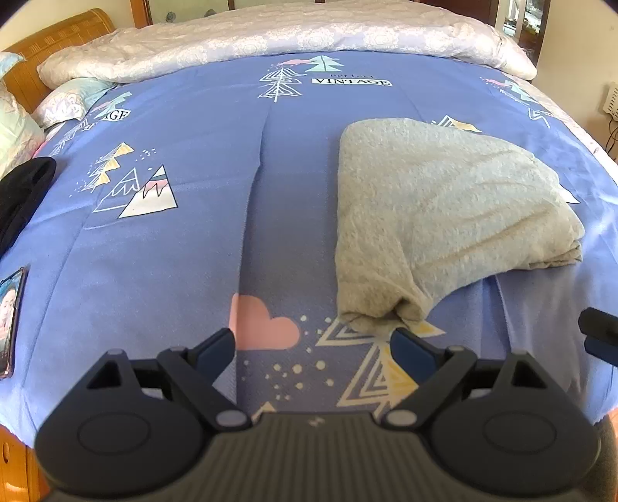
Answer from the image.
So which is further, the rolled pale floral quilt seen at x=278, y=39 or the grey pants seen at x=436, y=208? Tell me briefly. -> It's the rolled pale floral quilt.
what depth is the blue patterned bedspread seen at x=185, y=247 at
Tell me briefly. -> About 10.1 in from the camera.
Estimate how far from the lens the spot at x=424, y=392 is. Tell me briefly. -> Around 2.7 in.
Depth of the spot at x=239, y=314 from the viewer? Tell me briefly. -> Its depth is about 8.3 in.
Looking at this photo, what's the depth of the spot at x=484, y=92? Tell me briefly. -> Looks like 20.9 in.
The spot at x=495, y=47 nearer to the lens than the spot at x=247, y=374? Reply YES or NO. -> NO
